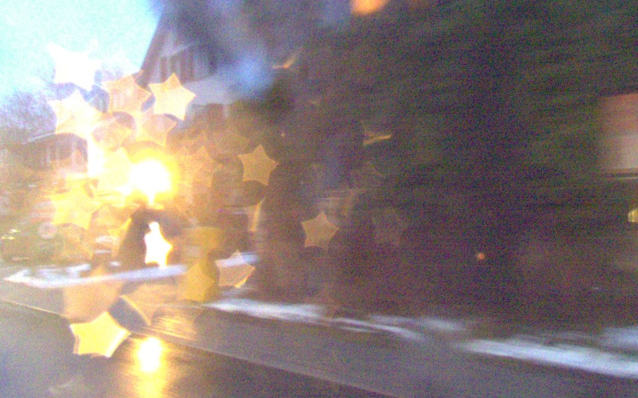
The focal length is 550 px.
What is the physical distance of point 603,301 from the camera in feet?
18.8

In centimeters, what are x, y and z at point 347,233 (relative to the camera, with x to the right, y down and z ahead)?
(42, 49, 799)

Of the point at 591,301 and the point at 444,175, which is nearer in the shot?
the point at 591,301

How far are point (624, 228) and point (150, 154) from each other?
2249 cm

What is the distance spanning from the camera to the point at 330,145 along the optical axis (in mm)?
8961

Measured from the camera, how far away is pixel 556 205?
6.52 metres

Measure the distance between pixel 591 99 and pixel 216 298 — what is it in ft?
20.4

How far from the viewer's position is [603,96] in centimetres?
606

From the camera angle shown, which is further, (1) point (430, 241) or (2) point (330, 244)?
(2) point (330, 244)

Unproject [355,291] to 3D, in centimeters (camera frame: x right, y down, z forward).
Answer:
(49, 121, 735)

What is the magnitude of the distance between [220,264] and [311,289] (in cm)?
177

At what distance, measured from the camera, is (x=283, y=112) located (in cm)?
875

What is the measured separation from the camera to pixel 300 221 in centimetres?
877

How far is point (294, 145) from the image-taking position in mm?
8756

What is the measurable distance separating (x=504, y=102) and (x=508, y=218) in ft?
3.97

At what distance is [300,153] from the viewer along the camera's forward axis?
28.7 feet

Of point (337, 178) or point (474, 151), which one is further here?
point (337, 178)

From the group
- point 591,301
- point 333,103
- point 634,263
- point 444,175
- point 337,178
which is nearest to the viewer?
point 591,301

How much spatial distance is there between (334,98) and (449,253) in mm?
2897

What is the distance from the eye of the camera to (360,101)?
7.58 metres

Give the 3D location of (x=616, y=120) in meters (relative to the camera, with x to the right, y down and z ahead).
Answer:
(3.37, -0.87, 6.14)

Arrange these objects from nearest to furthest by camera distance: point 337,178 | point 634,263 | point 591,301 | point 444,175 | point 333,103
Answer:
point 591,301 < point 634,263 < point 444,175 < point 333,103 < point 337,178

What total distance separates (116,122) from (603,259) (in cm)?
2946
